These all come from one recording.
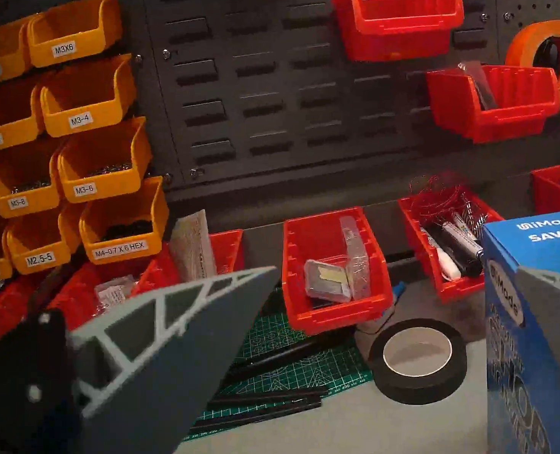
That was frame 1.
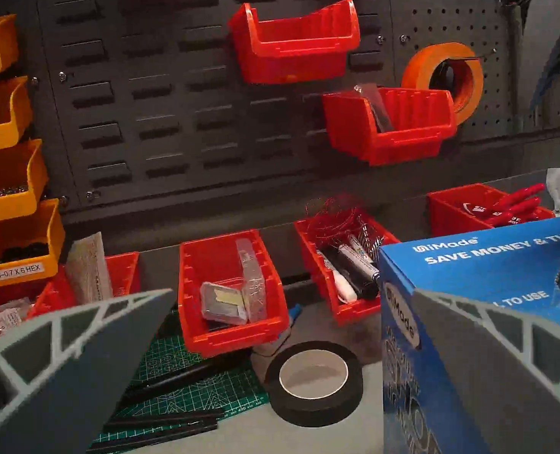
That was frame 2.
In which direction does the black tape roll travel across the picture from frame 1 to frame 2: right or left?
left

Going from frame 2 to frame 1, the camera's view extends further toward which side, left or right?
left

